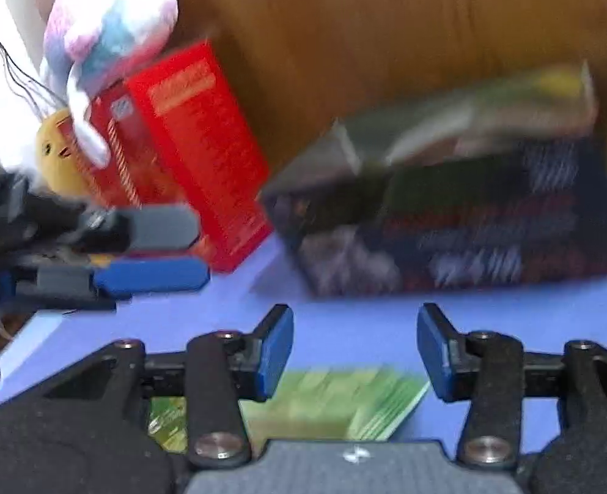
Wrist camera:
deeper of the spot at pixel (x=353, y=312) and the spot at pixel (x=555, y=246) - the spot at pixel (x=353, y=312)
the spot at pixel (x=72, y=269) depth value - 223 millimeters
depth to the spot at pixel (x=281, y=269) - 351 millimeters
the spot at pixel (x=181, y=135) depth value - 379 millimeters
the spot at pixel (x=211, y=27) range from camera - 417 millimeters
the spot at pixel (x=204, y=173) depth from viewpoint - 397 millimeters
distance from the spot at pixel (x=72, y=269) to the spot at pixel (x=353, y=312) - 161 millimeters
